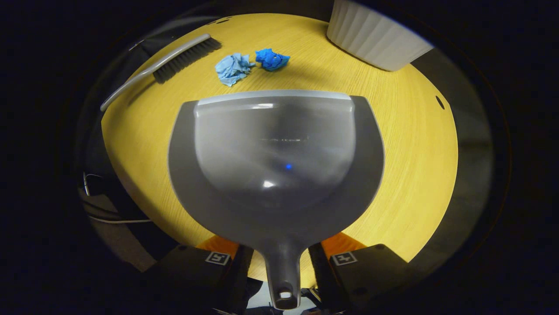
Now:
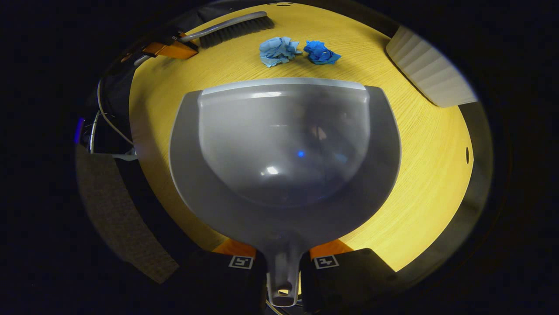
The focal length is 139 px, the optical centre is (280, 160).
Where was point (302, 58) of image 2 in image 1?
[257, 69]
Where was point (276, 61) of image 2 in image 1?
[235, 79]
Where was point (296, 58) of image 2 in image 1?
[252, 71]
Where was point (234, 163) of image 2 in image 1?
[234, 181]
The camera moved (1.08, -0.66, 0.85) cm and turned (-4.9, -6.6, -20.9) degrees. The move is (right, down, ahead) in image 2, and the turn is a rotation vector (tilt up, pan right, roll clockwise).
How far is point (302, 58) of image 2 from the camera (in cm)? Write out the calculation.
Same point in image 1: (257, 69)
Lens distortion: too large to triangulate
Estimated depth ~ 12.6 cm
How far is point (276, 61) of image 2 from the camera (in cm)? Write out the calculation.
Same point in image 1: (235, 79)
Lens distortion: too large to triangulate
Estimated depth ~ 12.1 cm
